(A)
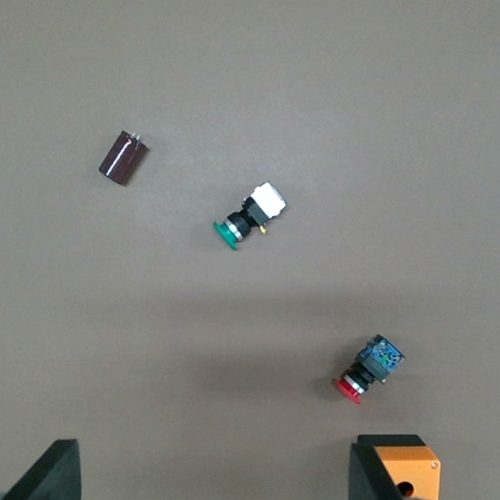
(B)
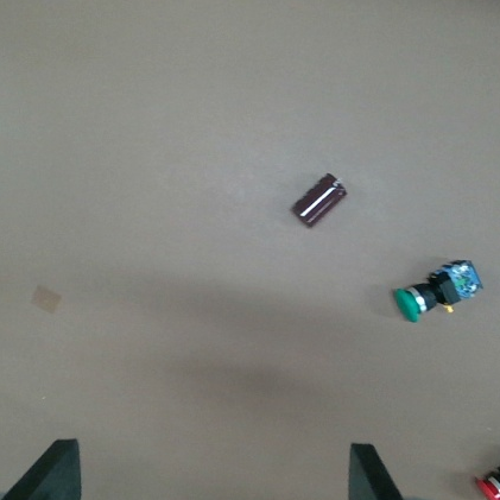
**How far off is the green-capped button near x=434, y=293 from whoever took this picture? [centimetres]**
46.3 cm

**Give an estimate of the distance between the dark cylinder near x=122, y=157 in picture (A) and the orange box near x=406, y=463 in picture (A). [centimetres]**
44.9 cm

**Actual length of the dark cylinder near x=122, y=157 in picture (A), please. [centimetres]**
5.4 cm

